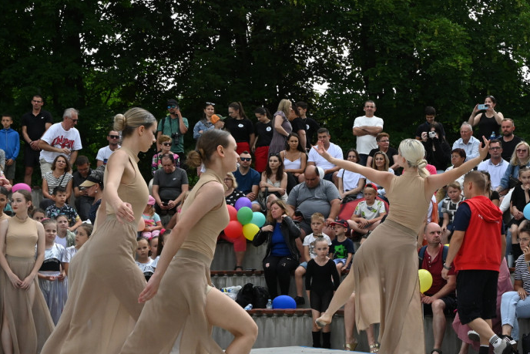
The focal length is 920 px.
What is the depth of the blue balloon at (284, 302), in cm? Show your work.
Edges: (271, 302), (296, 302)
Actual size: about 34.9 cm
Size in pixels = 296 - 271 = 25 px
Distance from the camera = focal length * actual size / size in pixels = 920 * 34.9 / 25 = 1284.3 cm
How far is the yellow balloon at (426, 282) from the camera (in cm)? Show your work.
Edges: (422, 268), (424, 292)
Actual size: about 31.4 cm
Size in pixels = sqrt((424 - 422)^2 + (292 - 268)^2) = 24 px
Distance from the camera = focal length * actual size / size in pixels = 920 * 31.4 / 24 = 1203.7 cm
